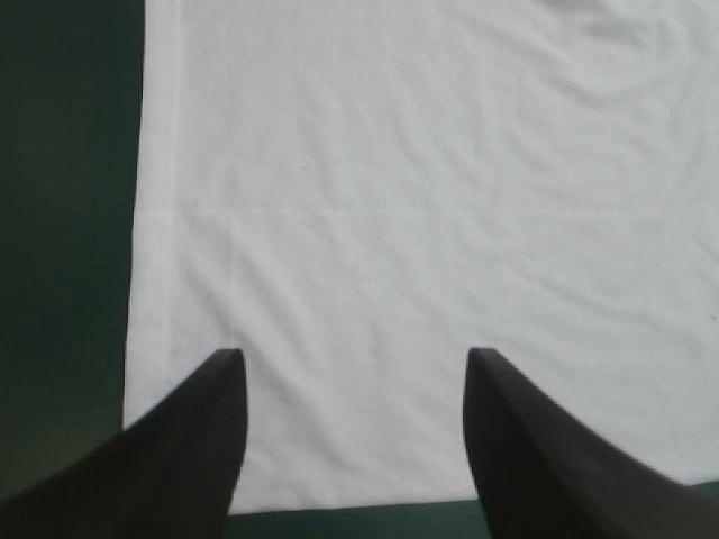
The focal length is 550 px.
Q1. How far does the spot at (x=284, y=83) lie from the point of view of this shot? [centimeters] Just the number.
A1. 34.5

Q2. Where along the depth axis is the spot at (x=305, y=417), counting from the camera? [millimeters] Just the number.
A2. 295

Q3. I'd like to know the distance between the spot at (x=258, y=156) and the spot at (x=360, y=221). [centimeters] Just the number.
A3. 7.2

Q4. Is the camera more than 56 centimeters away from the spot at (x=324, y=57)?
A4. Nope

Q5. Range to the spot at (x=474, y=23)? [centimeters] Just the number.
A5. 36.3

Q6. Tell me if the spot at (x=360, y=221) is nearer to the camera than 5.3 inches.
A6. Nope

